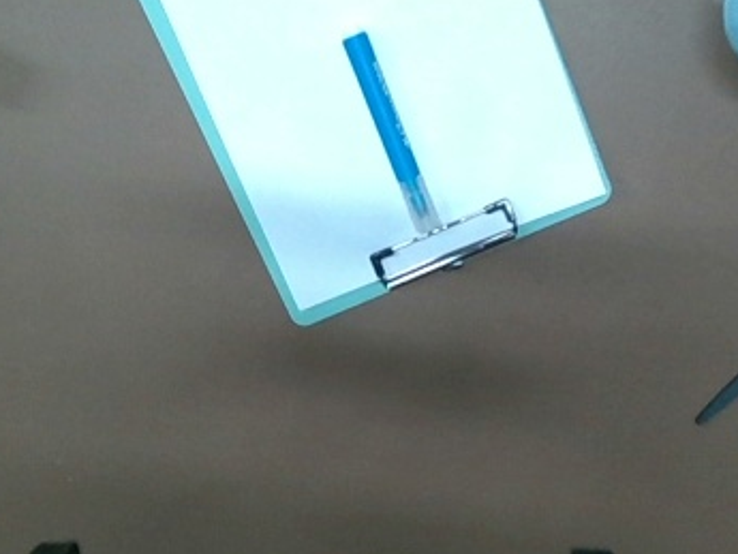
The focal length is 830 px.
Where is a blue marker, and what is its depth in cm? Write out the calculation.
Location: (356, 45)
Edges: (353, 35), (431, 232)
Size in pixels = √((431 − 353)² + (232 − 35)²) = 212 px
Physical size ≈ 13.0 cm
Distance = focal length × physical size ÷ size in pixels = 830 × 13.0 ÷ 212 = 50.9 cm
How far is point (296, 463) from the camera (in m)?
0.574
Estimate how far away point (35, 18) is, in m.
0.510
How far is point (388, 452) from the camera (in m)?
0.569
